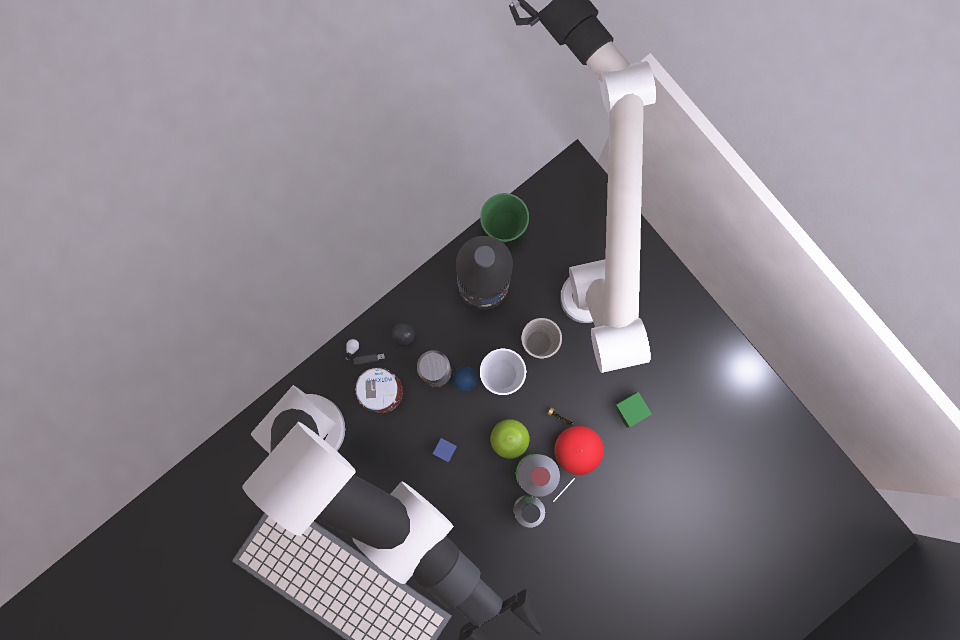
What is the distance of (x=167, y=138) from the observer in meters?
2.79

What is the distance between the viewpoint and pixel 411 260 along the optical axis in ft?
9.07

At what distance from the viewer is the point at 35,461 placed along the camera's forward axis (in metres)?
2.71

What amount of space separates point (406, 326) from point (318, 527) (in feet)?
1.21

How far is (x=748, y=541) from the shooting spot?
6.482 feet

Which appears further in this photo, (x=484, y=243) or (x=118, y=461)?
(x=118, y=461)

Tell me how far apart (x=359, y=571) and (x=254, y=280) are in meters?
1.01

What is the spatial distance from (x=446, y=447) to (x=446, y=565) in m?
0.46

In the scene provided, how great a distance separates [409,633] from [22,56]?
1.75 meters

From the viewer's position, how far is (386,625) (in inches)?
76.49

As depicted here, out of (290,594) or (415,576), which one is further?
(290,594)

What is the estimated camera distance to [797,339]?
7.341 ft

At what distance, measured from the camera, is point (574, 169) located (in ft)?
6.70

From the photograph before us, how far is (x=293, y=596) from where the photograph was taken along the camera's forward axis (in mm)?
1947

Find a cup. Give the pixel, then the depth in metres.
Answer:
(504, 217), 2.029 metres

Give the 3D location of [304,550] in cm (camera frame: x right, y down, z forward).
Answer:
(-29.5, 38.7, 195.8)

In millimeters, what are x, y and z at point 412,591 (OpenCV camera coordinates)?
(-113, 455, 1952)

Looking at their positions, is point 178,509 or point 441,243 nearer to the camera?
point 178,509
